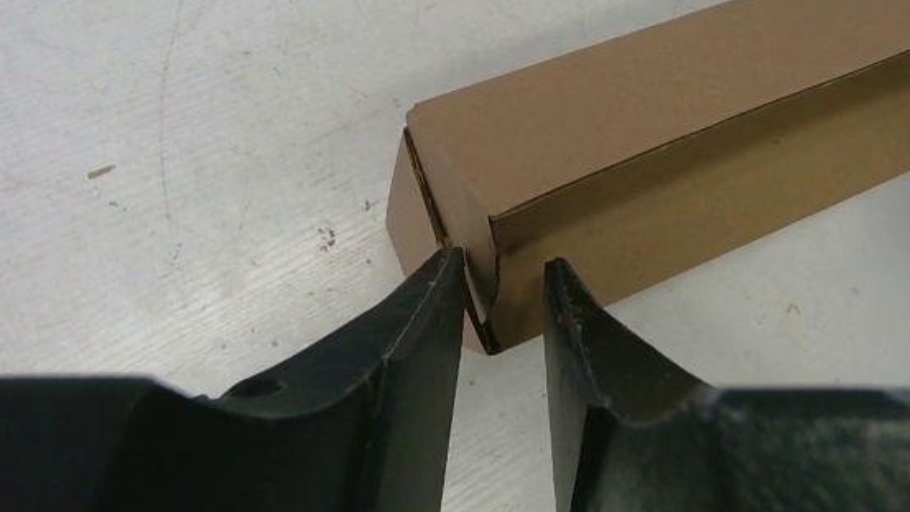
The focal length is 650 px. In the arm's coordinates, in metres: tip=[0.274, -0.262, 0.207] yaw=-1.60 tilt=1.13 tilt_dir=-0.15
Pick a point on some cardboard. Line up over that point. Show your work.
Cardboard: at (637, 155)
Where the gripper would land: (500, 270)
Error right in the image ≈ 0.026 m
Error up in the image ≈ 0.023 m
Image right, in the arm's axes = (cos(yaw), sin(yaw)) = (cos(-1.60), sin(-1.60)) = (-0.029, -1.000)
Image up, in the arm's axes = (-sin(yaw), cos(yaw)) = (1.000, -0.029)
Move = error right × image right + error up × image up = 0.026 × (-0.029, -1.000) + 0.023 × (1.000, -0.029) = (0.022, -0.027) m
Target = tip + move = (0.274, -0.262) + (0.022, -0.027) = (0.296, -0.289) m
Length of the move = √(0.022² + (-0.027)²) = 0.035 m
Lined up before the move (within 0.02 m)? 0.035 ≥ 0.02, so no
